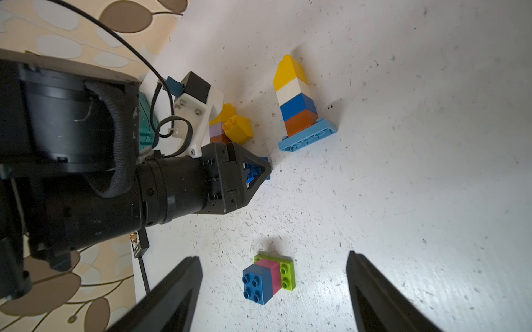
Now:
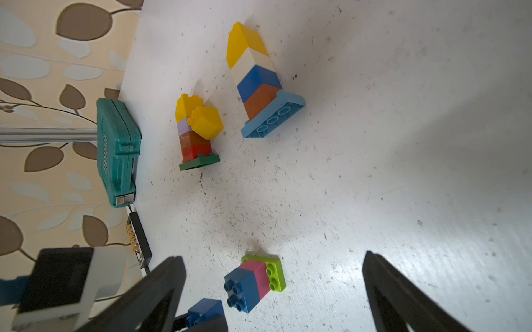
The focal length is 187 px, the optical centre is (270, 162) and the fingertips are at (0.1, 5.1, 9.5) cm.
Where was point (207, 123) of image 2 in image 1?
[241, 130]
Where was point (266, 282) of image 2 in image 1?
[278, 281]
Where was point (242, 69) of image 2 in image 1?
[288, 93]
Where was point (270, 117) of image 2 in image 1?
[307, 137]
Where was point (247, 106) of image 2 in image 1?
[287, 124]
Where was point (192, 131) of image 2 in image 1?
[224, 135]
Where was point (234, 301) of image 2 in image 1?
[251, 293]
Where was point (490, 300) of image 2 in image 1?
[474, 308]
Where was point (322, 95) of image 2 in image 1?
[353, 127]
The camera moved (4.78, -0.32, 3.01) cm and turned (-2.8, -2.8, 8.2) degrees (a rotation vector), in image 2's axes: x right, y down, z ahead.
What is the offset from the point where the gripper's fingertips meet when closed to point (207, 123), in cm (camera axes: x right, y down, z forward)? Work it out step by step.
Match in image 1: (241, 130)
Lens distortion: small
Corrected for the turn = (241, 130) rotated by (2.8, 2.8, -8.2) degrees = (245, 125)
Shift in x = 245 − 207 = 38 px
Pixels from centre = 245 − 270 = -25 px
Depth = (focal length × move right − pixels from centre × move ahead) / shift = (187 × 4.78 − (-25) × 3.01) / 38 = (893.86 − (-75.25)) / 38 = 969.11 / 38 = 25.5 cm
Right of the camera ≈ -8.5 cm
Down from the camera ≈ -5.0 cm
Offset = (right, down, depth) − fingertips = (-8.5, -5.0, 25.5) − (0.1, 5.1, 9.5) = (-8.6, -10.1, 16.0) cm
Would the fingertips close on that exact spot? no
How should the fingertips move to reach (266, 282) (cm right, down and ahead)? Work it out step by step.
Match in image 1: (278, 281)
Lens distortion: small
Corrected for the turn = (278, 281) rotated by (2.8, 2.8, -8.2) degrees = (303, 266)
Shift in x = 303 − 266 = 37 px
Pixels from centre = 303 − 270 = 33 px
Depth = (focal length × move right − pixels from centre × move ahead) / shift = (187 × 4.78 − 33 × 3.01) / 37 = (893.86 − 99.33) / 37 = 794.53 / 37 = 21.5 cm
Right of the camera ≈ -0.4 cm
Down from the camera ≈ 13.0 cm
Offset = (right, down, depth) − fingertips = (-0.4, 13.0, 21.5) − (0.1, 5.1, 9.5) = (-0.5, 7.9, 12.0) cm
Would the fingertips close on that exact spot? no
